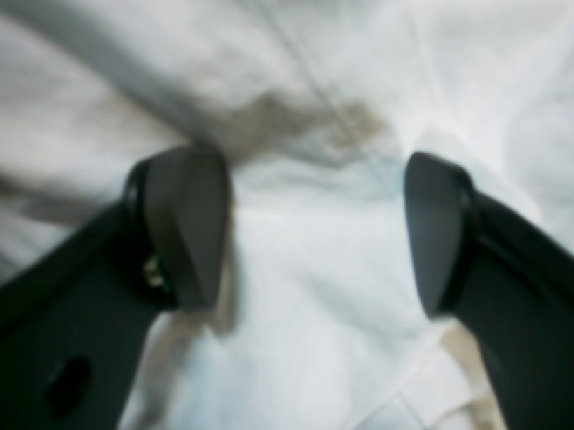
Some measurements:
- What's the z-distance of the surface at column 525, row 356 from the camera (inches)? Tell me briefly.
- It's roughly 2.6 inches from the lens.
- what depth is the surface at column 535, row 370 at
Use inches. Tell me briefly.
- The camera is 2.5 inches from the surface at column 535, row 370.
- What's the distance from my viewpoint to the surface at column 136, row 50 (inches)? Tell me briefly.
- About 4.1 inches.
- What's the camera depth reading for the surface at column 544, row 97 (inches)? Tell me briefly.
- Its depth is about 4.4 inches.
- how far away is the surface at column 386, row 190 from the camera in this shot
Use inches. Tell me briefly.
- The depth is 4.3 inches.
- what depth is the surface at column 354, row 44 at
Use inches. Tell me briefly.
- Approximately 4.4 inches.
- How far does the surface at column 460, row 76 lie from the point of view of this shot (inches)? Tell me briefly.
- Close to 4.3 inches.
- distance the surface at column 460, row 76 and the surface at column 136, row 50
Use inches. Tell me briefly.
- Roughly 3.6 inches.
